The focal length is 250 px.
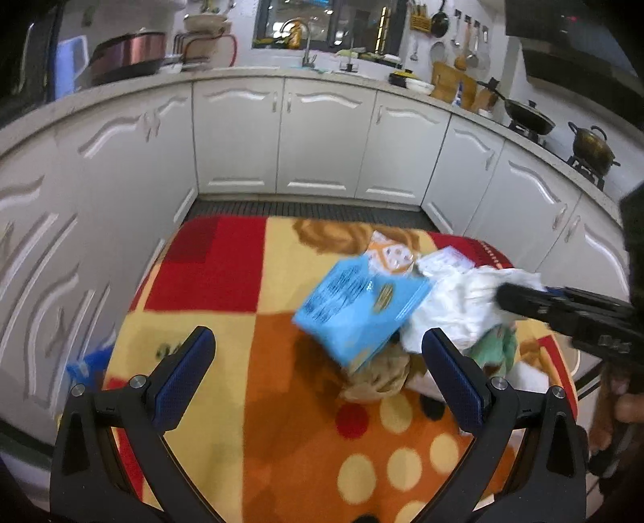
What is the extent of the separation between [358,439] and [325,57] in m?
1.807

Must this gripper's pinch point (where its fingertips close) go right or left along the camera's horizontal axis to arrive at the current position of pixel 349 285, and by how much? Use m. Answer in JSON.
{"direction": "right", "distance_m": 0.022}

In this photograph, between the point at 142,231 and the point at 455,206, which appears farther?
the point at 455,206

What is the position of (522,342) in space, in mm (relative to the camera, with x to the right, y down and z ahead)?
(272, 105, 237)

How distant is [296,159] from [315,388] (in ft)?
4.020

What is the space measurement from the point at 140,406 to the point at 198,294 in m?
0.207

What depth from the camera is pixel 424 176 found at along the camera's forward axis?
4.425 feet

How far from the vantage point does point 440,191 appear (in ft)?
4.210

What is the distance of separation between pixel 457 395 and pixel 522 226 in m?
1.012

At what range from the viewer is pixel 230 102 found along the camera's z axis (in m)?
0.951

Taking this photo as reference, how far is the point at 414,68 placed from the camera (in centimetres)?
126.6

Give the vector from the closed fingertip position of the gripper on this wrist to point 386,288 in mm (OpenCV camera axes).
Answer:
(45, -18, 29)

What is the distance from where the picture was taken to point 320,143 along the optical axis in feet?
3.845

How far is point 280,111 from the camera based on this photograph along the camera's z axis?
3.369ft

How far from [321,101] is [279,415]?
48.56 inches

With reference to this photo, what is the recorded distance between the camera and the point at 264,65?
3.952ft

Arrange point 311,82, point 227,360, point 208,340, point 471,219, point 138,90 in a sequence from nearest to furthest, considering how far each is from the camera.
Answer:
point 208,340 < point 227,360 < point 138,90 < point 311,82 < point 471,219

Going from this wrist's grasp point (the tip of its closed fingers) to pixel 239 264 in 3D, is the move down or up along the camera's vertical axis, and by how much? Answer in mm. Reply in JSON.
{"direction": "up", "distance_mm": 34}

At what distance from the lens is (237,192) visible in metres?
1.309

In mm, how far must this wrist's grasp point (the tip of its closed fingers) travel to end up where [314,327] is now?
34

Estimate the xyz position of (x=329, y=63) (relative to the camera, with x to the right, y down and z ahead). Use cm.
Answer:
(6.5, -127.8, 120.7)

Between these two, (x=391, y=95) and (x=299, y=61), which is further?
(x=299, y=61)

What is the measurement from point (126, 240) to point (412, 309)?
0.763m

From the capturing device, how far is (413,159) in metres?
1.267

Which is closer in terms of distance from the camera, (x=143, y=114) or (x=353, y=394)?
(x=353, y=394)

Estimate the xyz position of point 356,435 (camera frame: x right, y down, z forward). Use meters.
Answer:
(0.029, 0.135, 0.161)

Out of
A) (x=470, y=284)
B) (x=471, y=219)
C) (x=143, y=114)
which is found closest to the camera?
(x=470, y=284)
